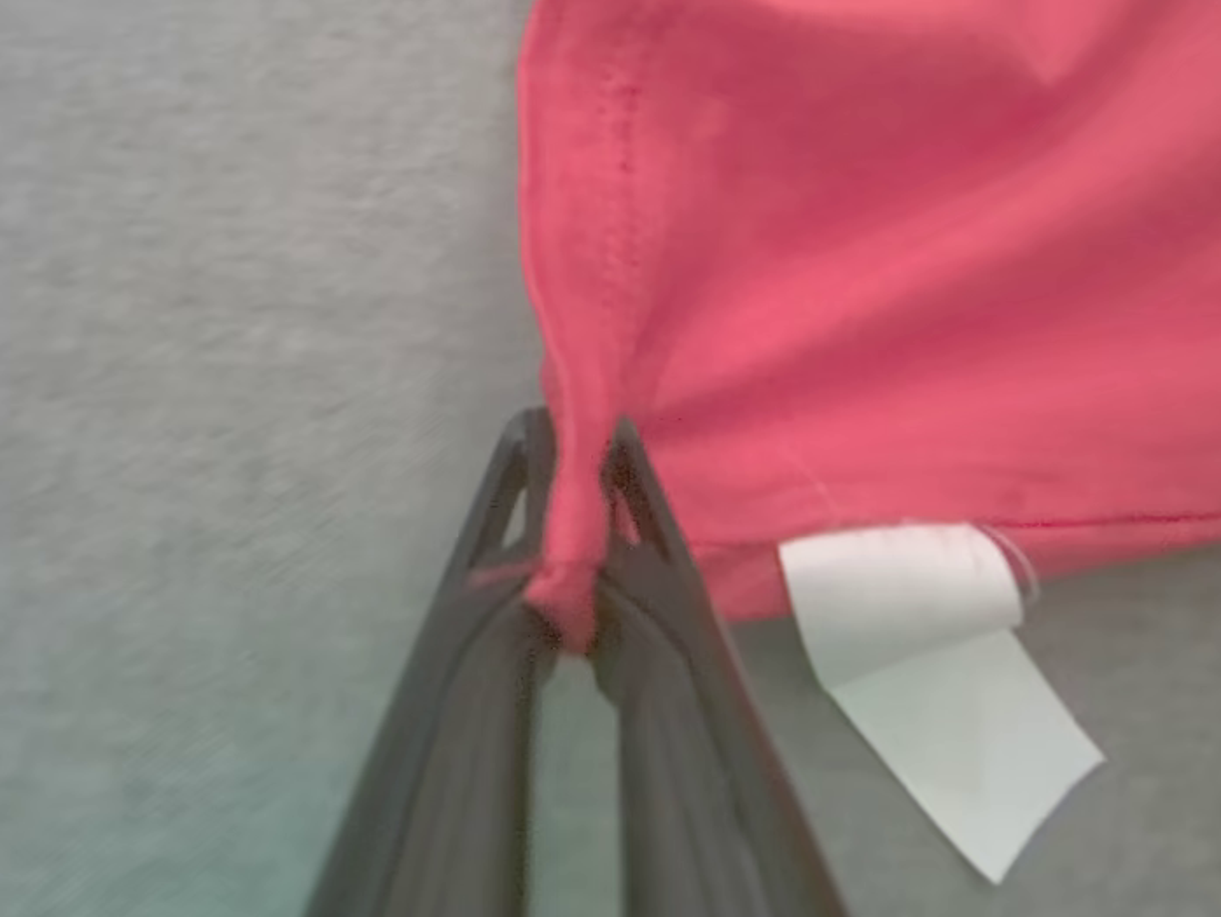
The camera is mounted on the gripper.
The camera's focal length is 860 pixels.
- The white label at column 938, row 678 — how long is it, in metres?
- ~0.052 metres.
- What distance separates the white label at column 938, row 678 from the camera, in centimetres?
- ~12.7 centimetres.
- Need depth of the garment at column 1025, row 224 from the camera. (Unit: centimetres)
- ~13.9 centimetres.
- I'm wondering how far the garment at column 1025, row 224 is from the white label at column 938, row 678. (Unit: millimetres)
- ~73 millimetres.
